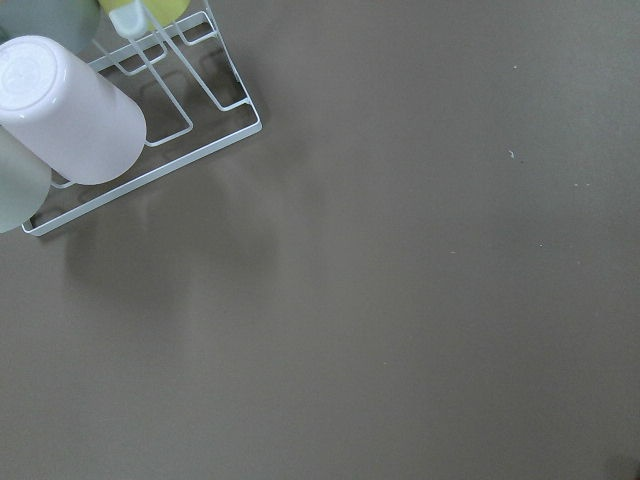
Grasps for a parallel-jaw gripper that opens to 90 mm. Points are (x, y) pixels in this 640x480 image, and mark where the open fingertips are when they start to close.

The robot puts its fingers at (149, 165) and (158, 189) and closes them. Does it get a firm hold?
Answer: Yes

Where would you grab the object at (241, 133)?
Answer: [[144, 168], [153, 191]]

